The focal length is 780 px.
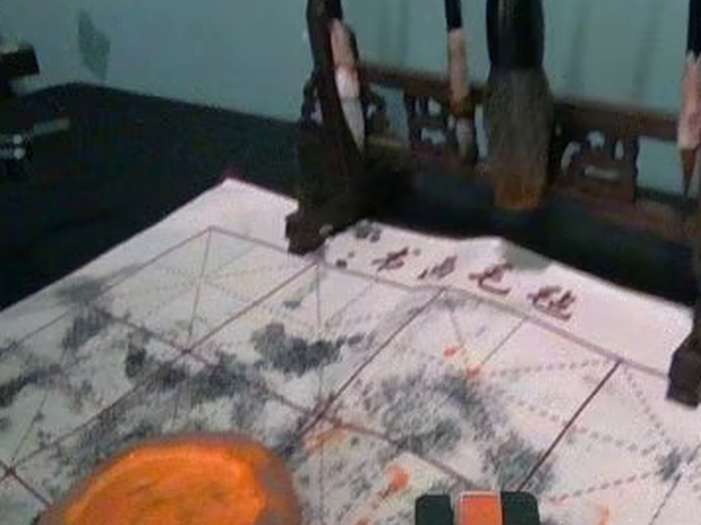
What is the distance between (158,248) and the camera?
525mm

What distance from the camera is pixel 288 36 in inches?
25.38

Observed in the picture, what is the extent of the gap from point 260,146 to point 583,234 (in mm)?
302

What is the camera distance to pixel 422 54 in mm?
559

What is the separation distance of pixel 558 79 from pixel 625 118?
0.557 feet

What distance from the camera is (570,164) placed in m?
0.362

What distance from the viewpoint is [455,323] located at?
1.242 ft

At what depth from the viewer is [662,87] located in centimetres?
44.2

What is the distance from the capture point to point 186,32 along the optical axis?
73.6 centimetres

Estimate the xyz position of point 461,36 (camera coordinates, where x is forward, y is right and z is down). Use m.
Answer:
(0.365, 0.053, -0.108)

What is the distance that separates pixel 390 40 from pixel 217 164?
16.8cm

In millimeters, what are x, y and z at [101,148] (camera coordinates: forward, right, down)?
(702, -215, -99)

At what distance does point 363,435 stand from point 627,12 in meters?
0.289

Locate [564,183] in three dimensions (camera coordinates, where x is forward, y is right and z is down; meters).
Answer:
(0.365, 0.103, -0.038)

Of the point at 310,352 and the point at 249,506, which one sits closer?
the point at 249,506

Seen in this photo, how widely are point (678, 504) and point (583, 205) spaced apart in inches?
5.80

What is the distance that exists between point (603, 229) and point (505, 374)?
0.452 feet

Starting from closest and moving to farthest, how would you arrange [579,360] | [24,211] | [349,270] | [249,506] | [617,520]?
[617,520] → [249,506] → [579,360] → [349,270] → [24,211]

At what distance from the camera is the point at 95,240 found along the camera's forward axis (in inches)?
21.56

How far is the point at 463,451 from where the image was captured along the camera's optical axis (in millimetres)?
312

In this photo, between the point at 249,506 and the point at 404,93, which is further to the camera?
the point at 404,93

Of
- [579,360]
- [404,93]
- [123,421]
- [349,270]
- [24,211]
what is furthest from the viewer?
[24,211]

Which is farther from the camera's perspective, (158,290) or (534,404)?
(158,290)
